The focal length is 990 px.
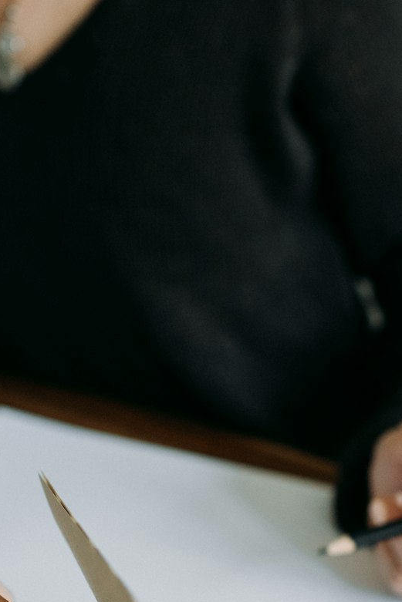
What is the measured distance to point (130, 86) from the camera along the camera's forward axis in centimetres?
79

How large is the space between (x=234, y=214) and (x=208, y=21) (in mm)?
149

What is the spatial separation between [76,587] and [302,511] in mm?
152

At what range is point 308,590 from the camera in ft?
1.74

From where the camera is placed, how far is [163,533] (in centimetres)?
59

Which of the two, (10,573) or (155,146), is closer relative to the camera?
(10,573)

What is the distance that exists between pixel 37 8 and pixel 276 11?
20 centimetres

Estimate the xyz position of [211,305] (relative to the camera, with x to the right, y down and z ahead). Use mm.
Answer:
(9, 4, 851)

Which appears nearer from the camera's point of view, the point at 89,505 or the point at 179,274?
the point at 89,505

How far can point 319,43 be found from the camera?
0.76m

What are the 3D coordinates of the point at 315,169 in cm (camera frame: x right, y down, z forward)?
(10, -11, 83)

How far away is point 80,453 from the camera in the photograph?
0.68 metres

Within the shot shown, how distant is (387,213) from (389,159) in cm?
4

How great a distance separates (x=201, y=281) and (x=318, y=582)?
13.9 inches

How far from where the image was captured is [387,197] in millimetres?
774

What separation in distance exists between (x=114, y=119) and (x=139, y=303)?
0.49 ft

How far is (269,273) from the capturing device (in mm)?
844

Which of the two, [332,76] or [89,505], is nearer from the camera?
[89,505]

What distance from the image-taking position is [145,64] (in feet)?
2.58

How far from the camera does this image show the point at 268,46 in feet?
2.52

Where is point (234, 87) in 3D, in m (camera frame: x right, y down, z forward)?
(0.03, -0.17, 0.79)
